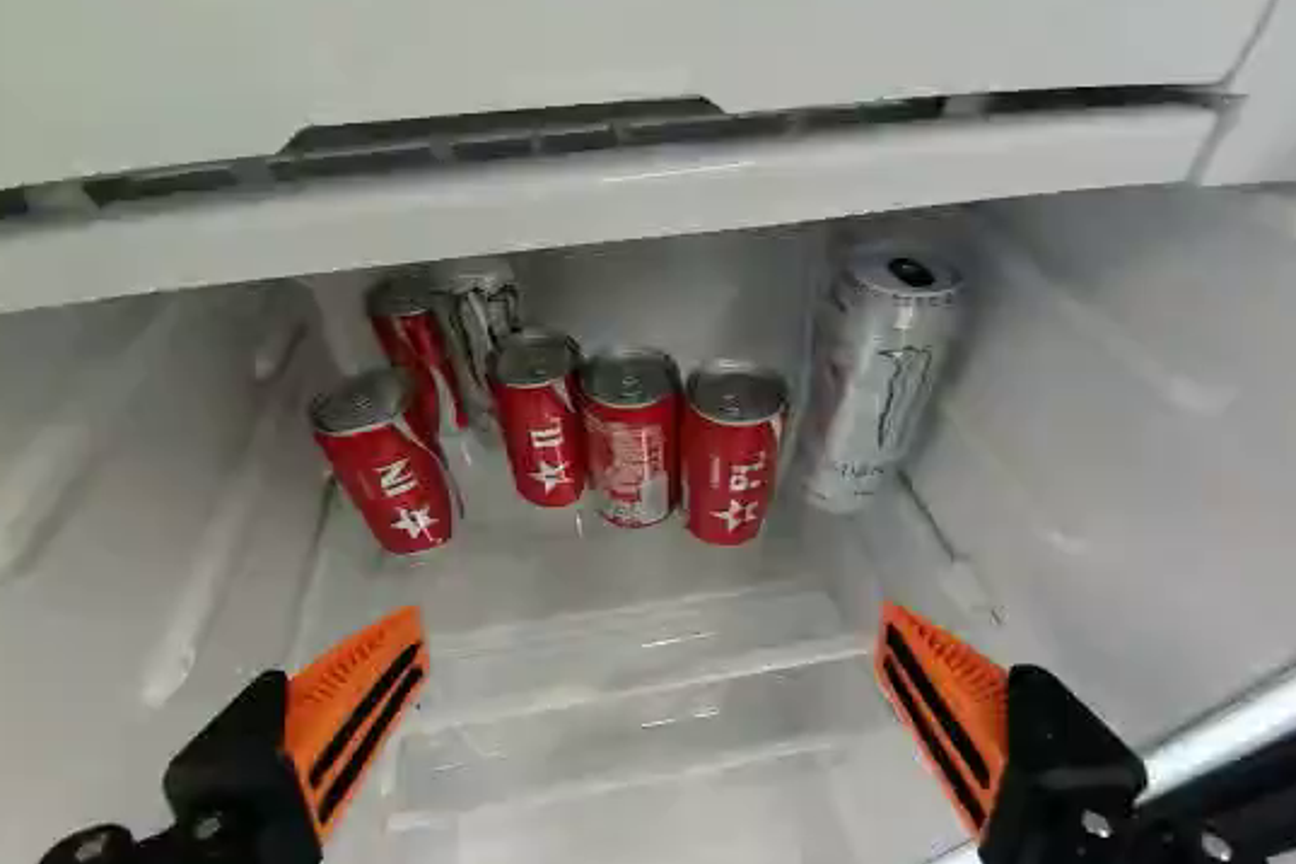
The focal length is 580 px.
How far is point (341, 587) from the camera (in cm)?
37.3
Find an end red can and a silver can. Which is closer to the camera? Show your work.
End red can: at (389, 469), depth: about 31.0 cm
Silver can: at (889, 319), depth: about 27.4 cm
Comparison: 27.4 < 31.0
Closer to the camera: silver can
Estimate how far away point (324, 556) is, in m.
0.371
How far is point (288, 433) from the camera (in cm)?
35.0
